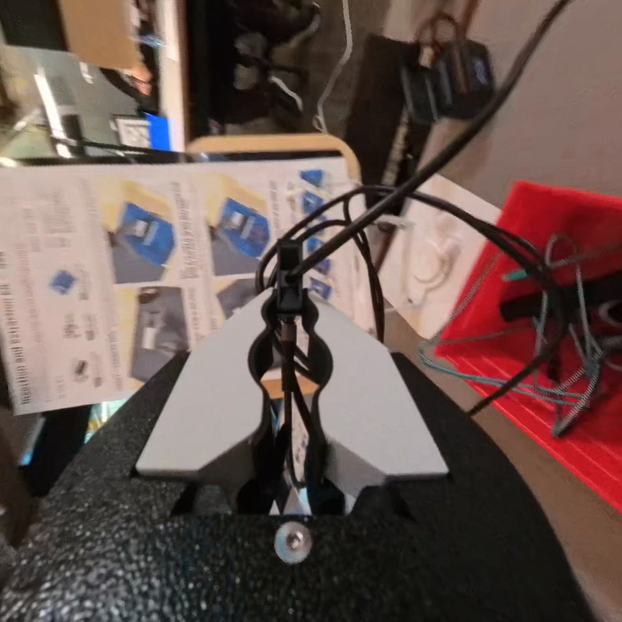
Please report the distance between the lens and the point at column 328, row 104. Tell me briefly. Around 188.0 cm.
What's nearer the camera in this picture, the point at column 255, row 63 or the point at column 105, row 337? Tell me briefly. Should be the point at column 105, row 337.
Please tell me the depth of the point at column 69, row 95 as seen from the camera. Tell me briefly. Close to 120.2 cm.
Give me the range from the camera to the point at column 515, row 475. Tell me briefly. Roughly 6.5 cm.
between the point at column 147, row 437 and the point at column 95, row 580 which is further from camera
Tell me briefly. The point at column 147, row 437 is further away.
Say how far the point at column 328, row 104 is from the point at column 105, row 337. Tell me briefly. Looks like 197.4 cm.
